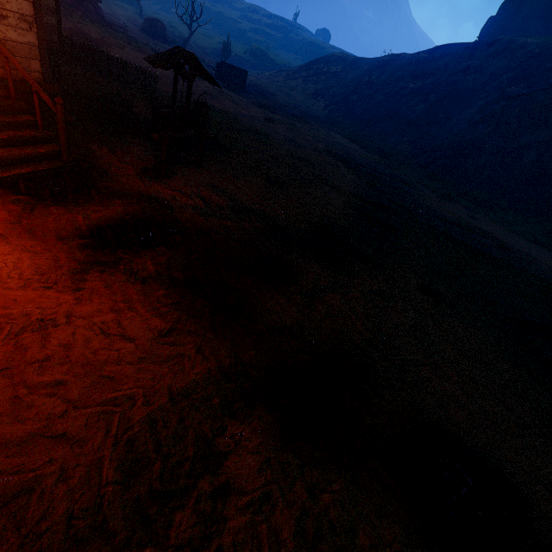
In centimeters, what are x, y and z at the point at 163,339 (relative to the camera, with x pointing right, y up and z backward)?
(-122, -69, -299)

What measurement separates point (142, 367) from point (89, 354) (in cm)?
50

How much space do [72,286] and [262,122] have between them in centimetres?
1674

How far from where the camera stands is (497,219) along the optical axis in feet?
49.6

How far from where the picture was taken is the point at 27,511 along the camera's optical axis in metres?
1.74

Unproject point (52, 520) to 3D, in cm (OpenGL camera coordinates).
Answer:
(-140, -153, -172)

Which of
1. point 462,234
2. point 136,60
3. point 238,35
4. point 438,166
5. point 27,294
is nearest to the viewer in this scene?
point 27,294

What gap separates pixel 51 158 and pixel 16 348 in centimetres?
415

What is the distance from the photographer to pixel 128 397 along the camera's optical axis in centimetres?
243

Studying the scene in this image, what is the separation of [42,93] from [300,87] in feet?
135

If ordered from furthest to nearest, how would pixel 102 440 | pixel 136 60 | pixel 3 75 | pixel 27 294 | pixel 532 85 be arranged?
pixel 532 85, pixel 136 60, pixel 3 75, pixel 27 294, pixel 102 440

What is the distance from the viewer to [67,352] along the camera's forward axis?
2.57m

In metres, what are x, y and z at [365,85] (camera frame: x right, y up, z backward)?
(11.63, 24.78, -35.97)

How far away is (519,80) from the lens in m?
26.0

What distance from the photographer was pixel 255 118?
1734 cm

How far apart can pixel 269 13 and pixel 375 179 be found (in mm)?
88523

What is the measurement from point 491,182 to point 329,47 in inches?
2763

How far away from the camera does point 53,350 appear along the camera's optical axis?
253 centimetres

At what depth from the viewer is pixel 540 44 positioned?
28719mm

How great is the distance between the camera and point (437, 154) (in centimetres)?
2266

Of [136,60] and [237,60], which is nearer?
[136,60]

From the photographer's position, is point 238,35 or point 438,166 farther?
point 238,35

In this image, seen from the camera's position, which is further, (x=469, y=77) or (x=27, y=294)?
(x=469, y=77)
